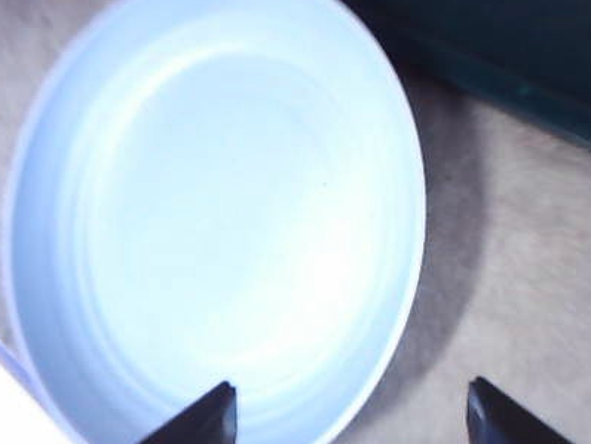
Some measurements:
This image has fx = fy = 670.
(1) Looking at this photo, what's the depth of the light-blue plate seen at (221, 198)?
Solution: 11.1 in.
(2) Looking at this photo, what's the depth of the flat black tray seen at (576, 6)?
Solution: 8.3 in.
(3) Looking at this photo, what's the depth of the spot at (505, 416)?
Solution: 3.9 in.
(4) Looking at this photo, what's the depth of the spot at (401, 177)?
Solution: 9.2 in.
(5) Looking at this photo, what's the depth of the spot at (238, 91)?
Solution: 11.1 in.
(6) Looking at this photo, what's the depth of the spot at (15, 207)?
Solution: 12.1 in.
